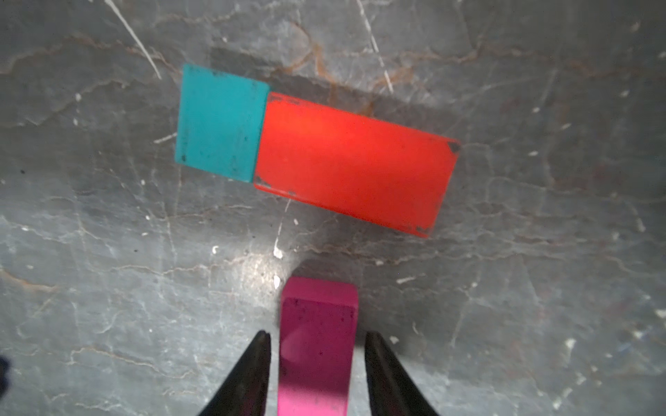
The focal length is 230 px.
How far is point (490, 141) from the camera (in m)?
0.079
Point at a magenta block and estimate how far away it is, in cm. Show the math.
Position in the image: (319, 306)
Edges: (279, 345), (353, 349)
Apparent size = √((353 − 279)² + (349 − 345)²) = 74 px
True size ≈ 2.8 cm
Depth = focal length × true size / apparent size = 230 × 2.8 / 74 = 8.7 cm
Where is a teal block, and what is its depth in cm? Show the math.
Position in the image: (221, 122)
Edges: (179, 115), (261, 131)
Apparent size = √((261 − 179)² + (131 − 115)²) = 84 px
True size ≈ 2.8 cm
Depth = focal length × true size / apparent size = 230 × 2.8 / 84 = 7.7 cm
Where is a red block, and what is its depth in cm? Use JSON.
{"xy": [355, 162], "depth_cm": 7.1}
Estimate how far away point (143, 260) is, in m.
0.108
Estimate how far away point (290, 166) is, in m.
0.074
